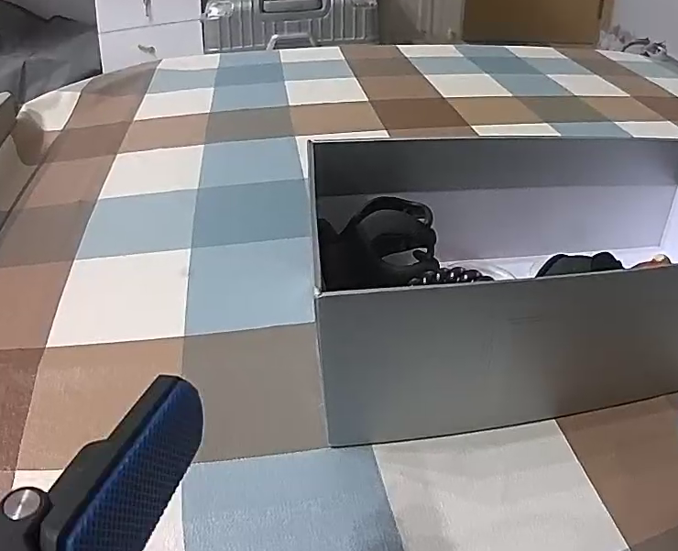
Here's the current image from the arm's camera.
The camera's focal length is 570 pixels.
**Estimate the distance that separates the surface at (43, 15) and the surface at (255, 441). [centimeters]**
220.1

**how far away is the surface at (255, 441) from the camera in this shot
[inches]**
7.2

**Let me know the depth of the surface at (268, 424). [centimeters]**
18.8

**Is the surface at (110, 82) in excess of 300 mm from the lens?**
yes

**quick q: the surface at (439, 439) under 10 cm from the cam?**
no

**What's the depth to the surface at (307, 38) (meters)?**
1.393

